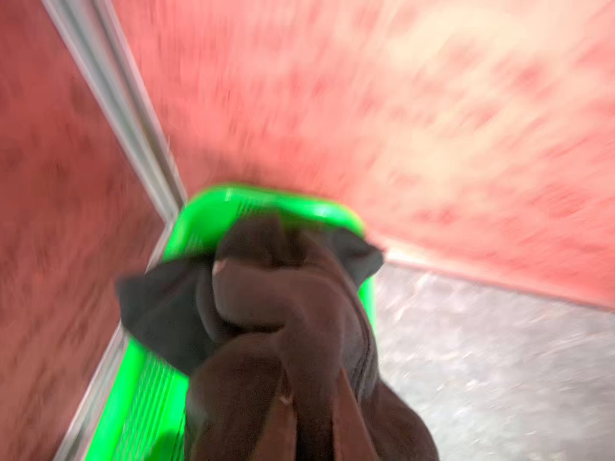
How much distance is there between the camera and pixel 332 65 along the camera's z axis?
0.809ft

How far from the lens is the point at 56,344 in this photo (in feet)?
0.982

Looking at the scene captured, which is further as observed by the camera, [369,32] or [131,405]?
[131,405]

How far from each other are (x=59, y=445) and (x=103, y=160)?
1.101ft

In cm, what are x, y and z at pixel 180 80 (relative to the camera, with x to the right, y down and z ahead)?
(-14.2, -15.6, 29.0)

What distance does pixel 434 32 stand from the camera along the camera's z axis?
210 mm

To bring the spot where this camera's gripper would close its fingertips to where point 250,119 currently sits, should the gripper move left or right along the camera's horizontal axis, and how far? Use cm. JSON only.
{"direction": "left", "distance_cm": 7.0}

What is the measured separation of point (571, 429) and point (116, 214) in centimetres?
72.7

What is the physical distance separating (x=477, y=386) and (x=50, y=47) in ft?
2.100

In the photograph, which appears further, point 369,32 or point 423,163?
point 423,163

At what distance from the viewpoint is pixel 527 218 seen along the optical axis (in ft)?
1.222

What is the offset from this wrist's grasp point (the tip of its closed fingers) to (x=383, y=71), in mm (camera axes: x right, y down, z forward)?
(71, -190, 148)

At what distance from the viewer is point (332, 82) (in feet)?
0.852

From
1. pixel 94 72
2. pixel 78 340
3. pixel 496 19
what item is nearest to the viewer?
pixel 496 19

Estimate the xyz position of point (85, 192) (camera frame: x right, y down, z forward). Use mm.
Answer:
(-252, -41, 297)

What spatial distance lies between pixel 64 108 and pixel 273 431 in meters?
0.335

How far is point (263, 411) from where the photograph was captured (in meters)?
0.083

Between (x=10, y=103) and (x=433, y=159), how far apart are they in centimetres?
40.5

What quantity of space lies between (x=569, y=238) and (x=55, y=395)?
726mm

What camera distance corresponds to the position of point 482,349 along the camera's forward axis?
0.429m

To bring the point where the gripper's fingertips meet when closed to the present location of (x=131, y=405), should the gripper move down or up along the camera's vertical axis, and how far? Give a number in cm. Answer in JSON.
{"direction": "down", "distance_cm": 11.6}

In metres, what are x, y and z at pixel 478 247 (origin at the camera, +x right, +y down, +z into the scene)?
(0.303, 0.028, 0.455)

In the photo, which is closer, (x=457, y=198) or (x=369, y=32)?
(x=369, y=32)

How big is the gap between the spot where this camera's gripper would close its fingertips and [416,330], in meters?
0.392

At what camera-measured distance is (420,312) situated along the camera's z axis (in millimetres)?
443

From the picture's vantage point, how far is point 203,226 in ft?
1.259

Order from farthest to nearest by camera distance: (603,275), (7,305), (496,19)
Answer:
(603,275), (7,305), (496,19)
